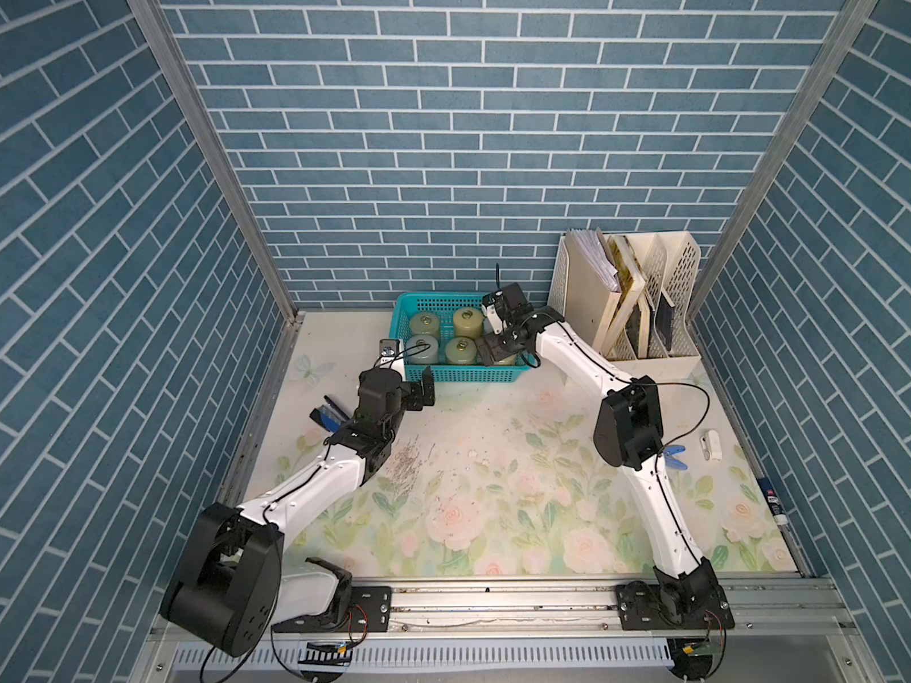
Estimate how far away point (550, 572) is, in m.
0.802
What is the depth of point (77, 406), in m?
0.594
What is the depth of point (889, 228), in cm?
67.4
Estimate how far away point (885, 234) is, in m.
0.677
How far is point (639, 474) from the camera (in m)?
0.643
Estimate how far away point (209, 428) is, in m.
0.892
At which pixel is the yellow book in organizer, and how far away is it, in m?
(626, 281), 0.944 m
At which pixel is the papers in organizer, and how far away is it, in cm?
(591, 244), 96.3 cm
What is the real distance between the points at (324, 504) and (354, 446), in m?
0.101
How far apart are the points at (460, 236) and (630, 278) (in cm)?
43.1
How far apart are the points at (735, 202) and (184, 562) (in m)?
1.237
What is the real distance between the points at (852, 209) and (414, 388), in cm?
83.4
